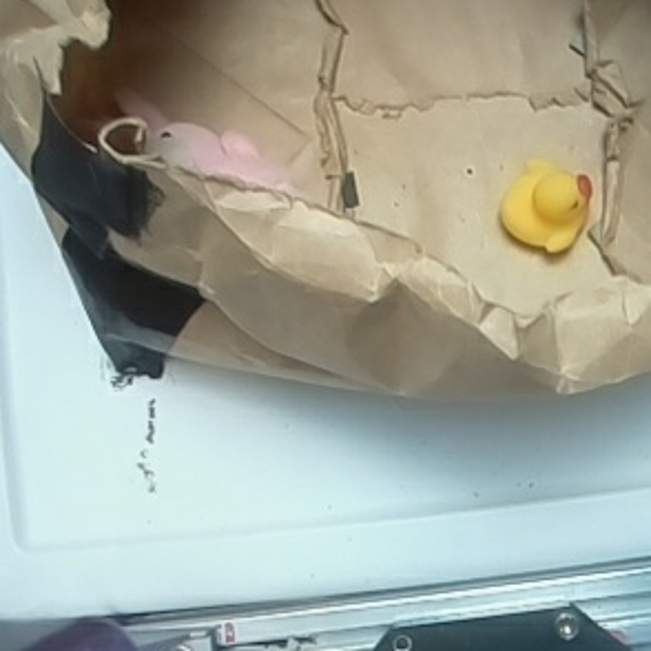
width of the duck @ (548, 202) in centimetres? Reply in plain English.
3.1 cm wide.

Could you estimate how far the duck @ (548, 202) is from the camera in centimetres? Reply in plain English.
I'd estimate 26.7 cm.

